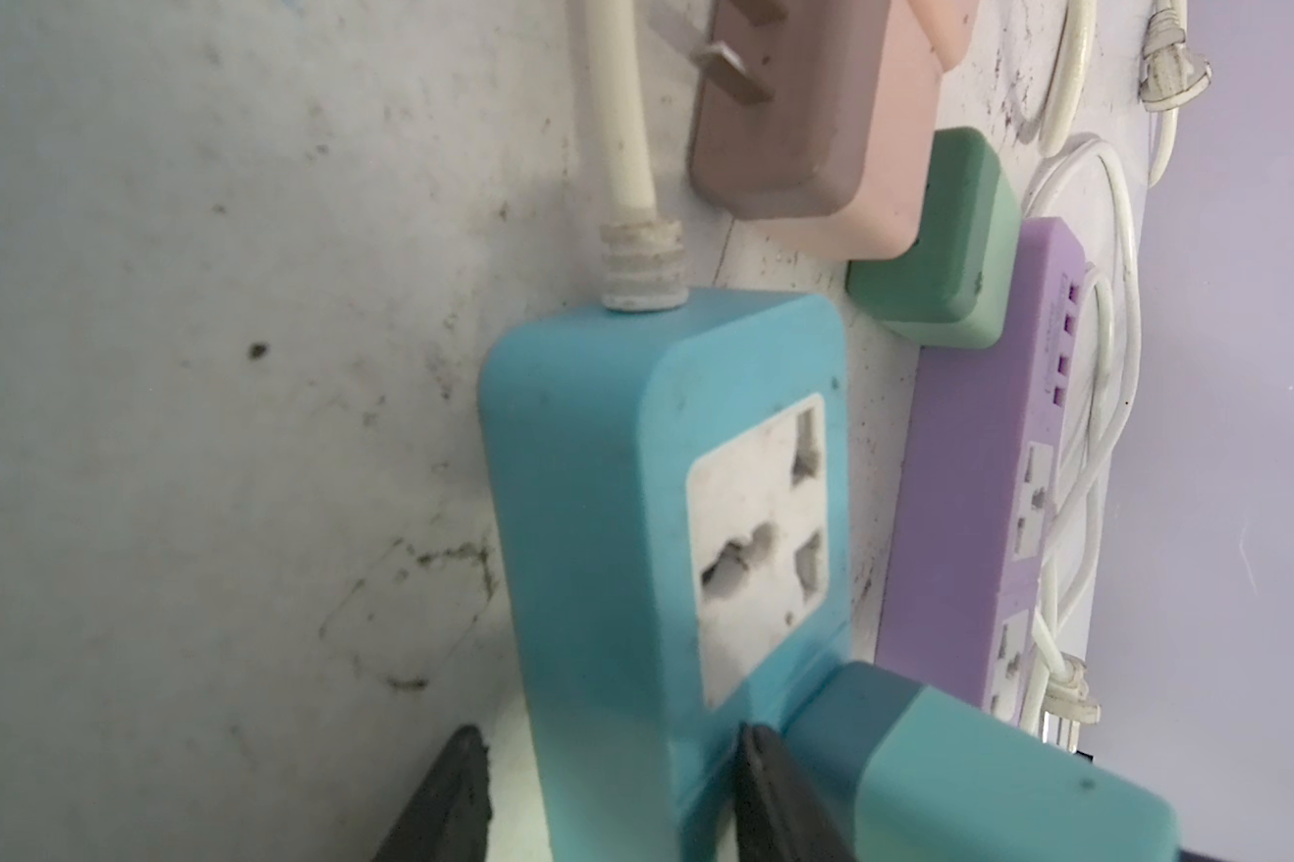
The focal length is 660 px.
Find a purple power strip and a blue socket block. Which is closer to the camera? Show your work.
Purple power strip: at (990, 397), depth ≈ 19.0 cm
Blue socket block: at (610, 397), depth ≈ 7.7 cm
Comparison: 7.7 < 19.0
Closer to the camera: blue socket block
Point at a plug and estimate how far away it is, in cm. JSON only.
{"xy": [820, 90], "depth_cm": 10.5}
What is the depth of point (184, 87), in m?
0.066
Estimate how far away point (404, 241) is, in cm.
8.4
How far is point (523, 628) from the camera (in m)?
0.101
